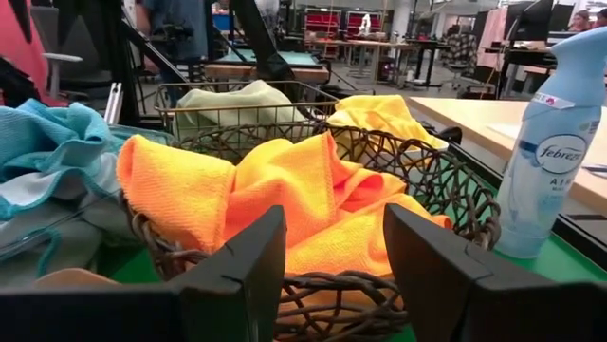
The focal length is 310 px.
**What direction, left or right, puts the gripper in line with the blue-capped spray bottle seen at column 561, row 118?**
Right

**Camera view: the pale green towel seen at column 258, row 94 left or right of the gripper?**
Left

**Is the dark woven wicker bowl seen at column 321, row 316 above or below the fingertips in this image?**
Below

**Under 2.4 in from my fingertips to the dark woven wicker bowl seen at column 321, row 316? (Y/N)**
N

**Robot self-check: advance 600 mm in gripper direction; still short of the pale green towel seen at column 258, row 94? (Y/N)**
N

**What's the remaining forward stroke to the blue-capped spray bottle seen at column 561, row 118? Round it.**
About 20 cm

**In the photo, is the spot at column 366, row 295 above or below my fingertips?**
Below

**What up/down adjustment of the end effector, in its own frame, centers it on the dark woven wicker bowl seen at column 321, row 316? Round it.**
Down: 8 cm

